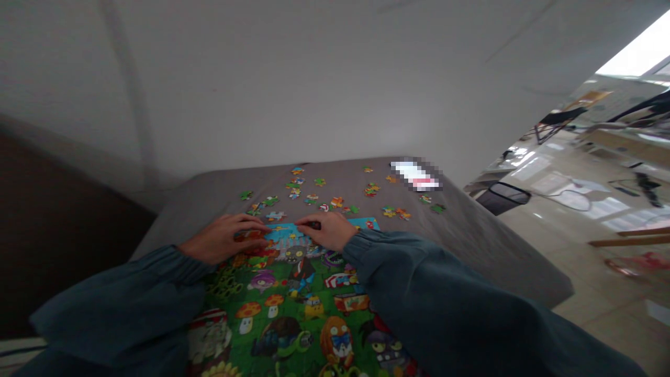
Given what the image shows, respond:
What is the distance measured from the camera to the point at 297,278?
255 millimetres

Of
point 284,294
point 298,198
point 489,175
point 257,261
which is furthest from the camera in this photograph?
point 489,175

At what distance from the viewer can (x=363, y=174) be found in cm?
48.4

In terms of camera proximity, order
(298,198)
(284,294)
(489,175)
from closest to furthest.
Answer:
(284,294), (298,198), (489,175)

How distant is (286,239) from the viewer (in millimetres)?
310

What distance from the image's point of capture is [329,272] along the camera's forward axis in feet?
0.88

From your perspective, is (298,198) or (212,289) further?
(298,198)

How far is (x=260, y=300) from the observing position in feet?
0.76

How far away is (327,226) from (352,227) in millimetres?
40

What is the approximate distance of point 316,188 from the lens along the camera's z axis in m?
0.42

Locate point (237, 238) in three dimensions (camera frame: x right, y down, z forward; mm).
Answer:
(-191, 123, 312)

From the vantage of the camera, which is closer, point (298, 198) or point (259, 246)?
point (259, 246)

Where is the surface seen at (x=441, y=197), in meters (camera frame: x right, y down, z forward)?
(0.257, 0.029, 0.424)

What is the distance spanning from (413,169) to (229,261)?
0.53 metres

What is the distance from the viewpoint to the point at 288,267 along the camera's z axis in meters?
0.27

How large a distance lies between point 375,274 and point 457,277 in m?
0.10

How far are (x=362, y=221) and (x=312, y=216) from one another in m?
0.12

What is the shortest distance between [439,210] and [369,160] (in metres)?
0.29

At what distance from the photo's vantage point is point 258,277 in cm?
25.3

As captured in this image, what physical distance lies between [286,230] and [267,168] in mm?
258

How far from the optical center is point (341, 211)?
0.38 meters

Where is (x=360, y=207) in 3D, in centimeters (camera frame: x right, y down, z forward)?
(4.8, 5.5, 38.6)
